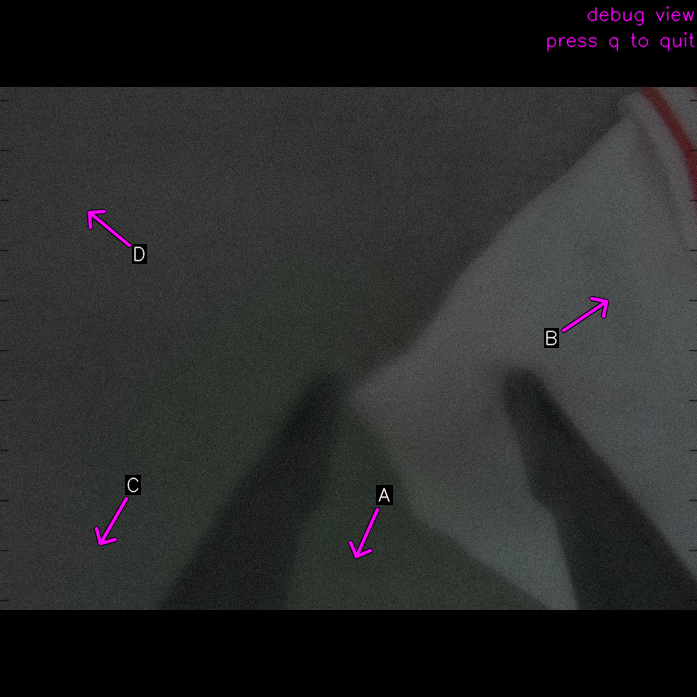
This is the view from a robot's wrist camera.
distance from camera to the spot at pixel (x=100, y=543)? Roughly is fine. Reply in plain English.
In this image, the depth of the spot at pixel (x=100, y=543) is roughly 15 cm.
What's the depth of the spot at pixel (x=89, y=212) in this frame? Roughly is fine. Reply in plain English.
The distance from the camera to the spot at pixel (x=89, y=212) comes out to 14 cm.
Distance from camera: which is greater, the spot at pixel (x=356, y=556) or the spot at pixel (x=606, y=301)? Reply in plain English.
Of the pair the spot at pixel (x=356, y=556) and the spot at pixel (x=606, y=301), the one farther out is the spot at pixel (x=356, y=556).
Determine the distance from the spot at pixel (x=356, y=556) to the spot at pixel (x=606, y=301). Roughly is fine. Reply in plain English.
As the crow flies, the spot at pixel (x=356, y=556) to the spot at pixel (x=606, y=301) is 10 cm.
